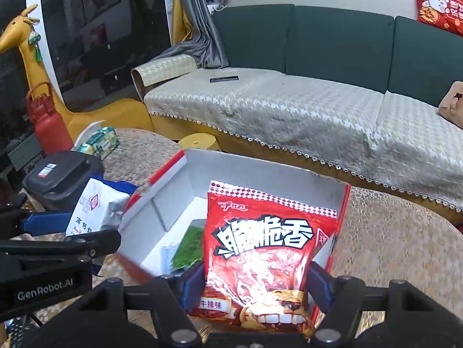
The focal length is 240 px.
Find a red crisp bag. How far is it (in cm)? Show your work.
Pixel: (261, 242)
Edges: (203, 248), (306, 272)
Size in pixels = √((306 − 203)² + (272 − 248)²) = 106 px
Actual size ≈ 5.7 cm
Depth = focal length × actual size ÷ size in pixels = 240 × 5.7 ÷ 106 = 12.9 cm
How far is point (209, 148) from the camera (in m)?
1.14
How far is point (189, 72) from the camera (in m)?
1.46
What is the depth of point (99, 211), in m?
0.15
